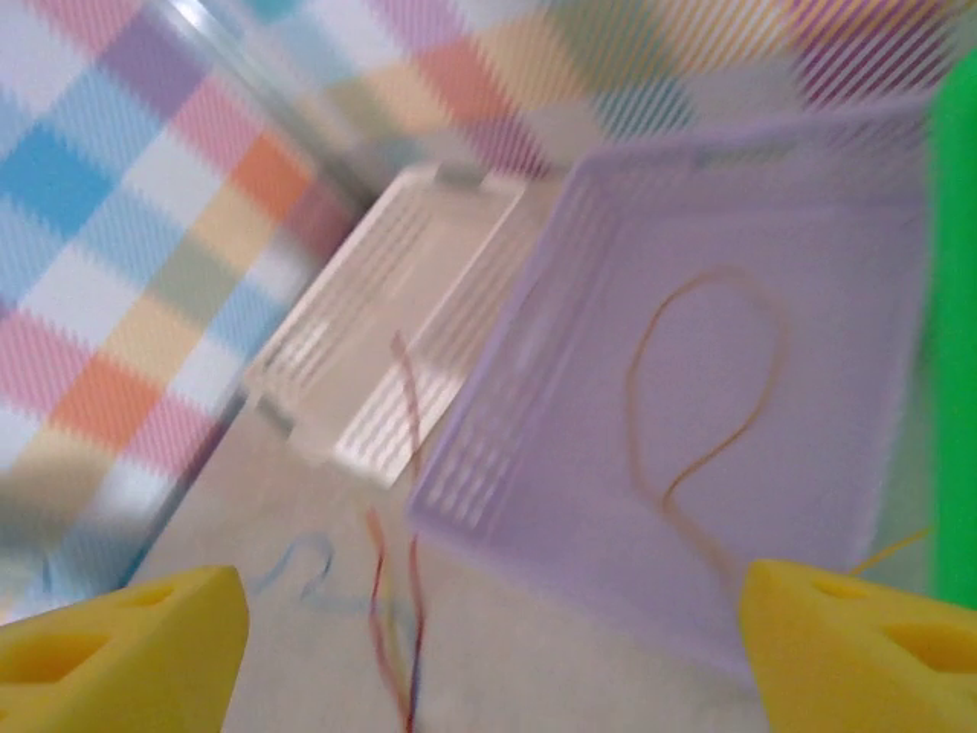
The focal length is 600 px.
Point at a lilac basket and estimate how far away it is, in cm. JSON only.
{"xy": [802, 202], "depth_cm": 43.2}
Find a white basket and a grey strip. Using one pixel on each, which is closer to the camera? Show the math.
White basket: pixel (425, 271), depth ≈ 67.4 cm
Grey strip: pixel (296, 129), depth ≈ 80.0 cm
Depths: 67.4 < 80.0
Closer: white basket
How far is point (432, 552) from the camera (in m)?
0.468
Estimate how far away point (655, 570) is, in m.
0.364
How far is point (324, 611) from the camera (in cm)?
49.8
